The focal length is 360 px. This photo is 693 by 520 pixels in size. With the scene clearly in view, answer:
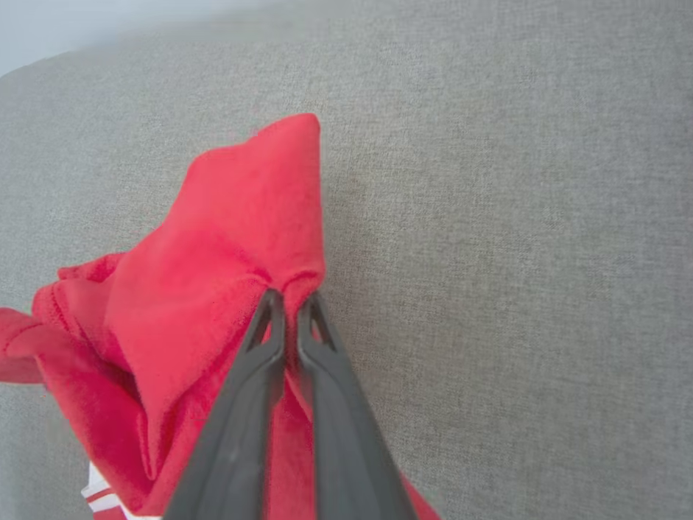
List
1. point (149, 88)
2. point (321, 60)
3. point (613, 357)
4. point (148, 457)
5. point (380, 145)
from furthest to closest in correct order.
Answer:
point (149, 88)
point (321, 60)
point (380, 145)
point (613, 357)
point (148, 457)

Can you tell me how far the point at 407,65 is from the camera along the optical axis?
224mm

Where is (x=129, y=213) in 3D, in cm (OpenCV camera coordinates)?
(-15.3, -3.3, 24.1)

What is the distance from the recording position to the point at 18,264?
0.868 ft

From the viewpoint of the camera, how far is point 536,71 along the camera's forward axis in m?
0.201

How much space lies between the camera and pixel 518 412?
6.16 inches

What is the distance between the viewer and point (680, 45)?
0.620ft

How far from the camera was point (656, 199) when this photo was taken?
0.167 metres

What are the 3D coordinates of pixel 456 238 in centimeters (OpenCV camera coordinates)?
(5.2, -1.0, 18.1)

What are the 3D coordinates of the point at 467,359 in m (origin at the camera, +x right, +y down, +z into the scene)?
(0.052, 0.044, 0.165)

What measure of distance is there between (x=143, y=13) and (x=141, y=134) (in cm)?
34.9

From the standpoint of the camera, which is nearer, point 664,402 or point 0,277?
point 664,402

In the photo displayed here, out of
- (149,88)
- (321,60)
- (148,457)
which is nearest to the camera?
(148,457)

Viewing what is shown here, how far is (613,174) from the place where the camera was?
17.4 centimetres

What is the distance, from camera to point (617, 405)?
15.0 cm

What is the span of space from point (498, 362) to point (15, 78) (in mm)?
600

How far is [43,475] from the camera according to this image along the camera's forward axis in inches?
8.56

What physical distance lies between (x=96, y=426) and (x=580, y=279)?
0.204 m

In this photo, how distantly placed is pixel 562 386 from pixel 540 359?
1.2 centimetres

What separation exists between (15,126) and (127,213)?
24.5cm

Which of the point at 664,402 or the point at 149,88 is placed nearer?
the point at 664,402

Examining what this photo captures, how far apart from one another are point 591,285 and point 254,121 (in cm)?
20.7
